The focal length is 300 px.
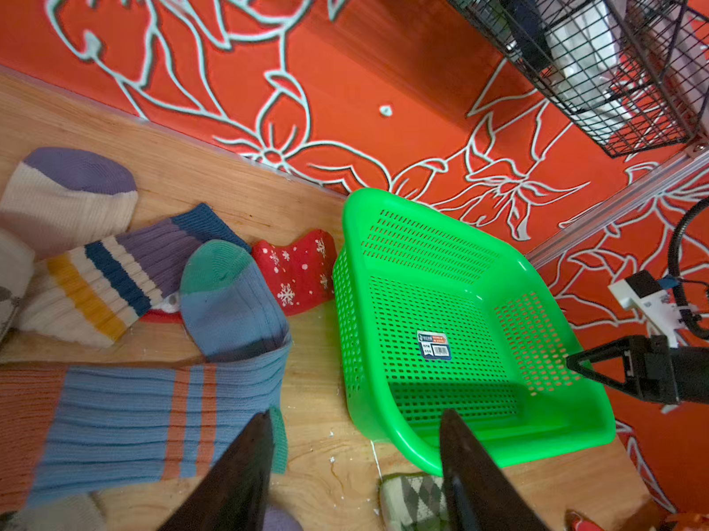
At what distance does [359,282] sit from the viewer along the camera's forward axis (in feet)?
0.834

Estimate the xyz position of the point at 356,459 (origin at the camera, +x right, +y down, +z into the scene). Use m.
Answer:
(0.002, 0.163, 0.273)

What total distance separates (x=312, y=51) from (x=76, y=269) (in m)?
0.302

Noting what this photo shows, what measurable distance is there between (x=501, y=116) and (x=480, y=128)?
0.033m

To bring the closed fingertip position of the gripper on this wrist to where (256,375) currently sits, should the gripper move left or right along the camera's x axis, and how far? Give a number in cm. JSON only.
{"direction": "left", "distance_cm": 7.7}

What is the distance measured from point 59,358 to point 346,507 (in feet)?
0.766

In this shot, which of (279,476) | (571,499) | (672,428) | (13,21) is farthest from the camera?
(672,428)

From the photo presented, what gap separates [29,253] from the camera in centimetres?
19.6

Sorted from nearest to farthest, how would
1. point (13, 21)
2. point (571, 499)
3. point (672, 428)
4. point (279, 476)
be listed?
1. point (279, 476)
2. point (13, 21)
3. point (571, 499)
4. point (672, 428)

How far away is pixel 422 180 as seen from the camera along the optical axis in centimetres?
52.2

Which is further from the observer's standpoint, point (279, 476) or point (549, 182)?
point (549, 182)

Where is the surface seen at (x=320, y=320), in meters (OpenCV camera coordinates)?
(-0.038, 0.056, 0.330)

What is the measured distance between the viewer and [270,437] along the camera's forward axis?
0.094m

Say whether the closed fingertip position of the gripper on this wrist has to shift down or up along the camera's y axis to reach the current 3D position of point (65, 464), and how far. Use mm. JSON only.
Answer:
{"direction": "down", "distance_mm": 57}

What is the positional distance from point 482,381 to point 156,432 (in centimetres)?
38.0

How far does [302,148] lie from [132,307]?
295 millimetres

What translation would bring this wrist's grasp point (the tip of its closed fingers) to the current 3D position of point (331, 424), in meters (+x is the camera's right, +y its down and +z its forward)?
(-0.021, 0.088, 0.180)

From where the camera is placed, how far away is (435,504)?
289mm

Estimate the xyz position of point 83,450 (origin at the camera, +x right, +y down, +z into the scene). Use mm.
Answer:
(-159, 102, 176)

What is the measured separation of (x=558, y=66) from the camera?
24.7 cm

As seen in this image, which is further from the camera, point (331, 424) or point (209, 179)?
point (209, 179)

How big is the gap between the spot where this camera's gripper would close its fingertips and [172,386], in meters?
0.182

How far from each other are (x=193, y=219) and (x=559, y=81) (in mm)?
358

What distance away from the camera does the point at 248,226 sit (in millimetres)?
343

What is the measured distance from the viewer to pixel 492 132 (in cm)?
46.9

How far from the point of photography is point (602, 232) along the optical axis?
67.6cm

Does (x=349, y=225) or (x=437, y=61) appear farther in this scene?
(x=437, y=61)
